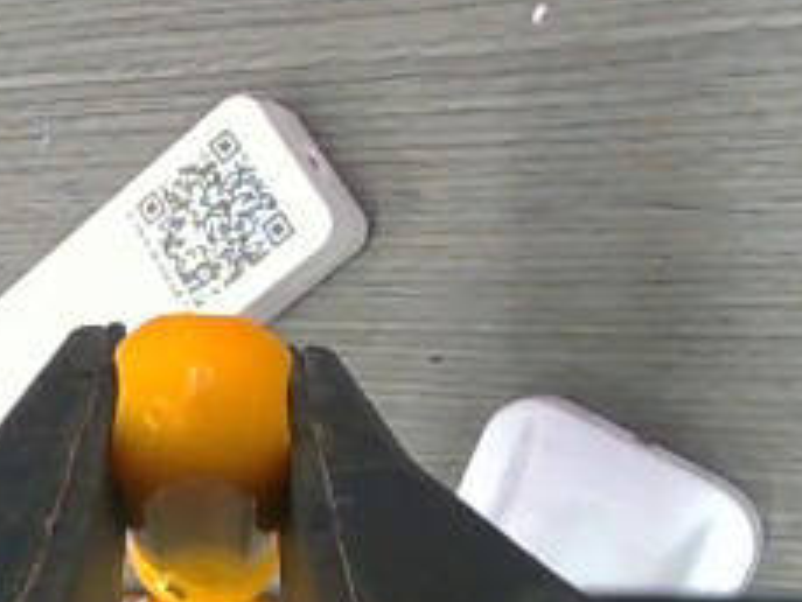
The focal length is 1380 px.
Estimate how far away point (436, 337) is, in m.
0.260
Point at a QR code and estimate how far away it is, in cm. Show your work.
Location: (211, 218)
Edges: (156, 265), (260, 182)
Apparent span = √((260 - 156)² + (265 - 182)²) = 133 px
Physical span ≈ 2.7 cm
Depth = focal length · physical span / apparent span = 1380 · 2.7 / 133 = 28.0 cm
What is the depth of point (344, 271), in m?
0.270
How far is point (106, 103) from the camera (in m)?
0.299
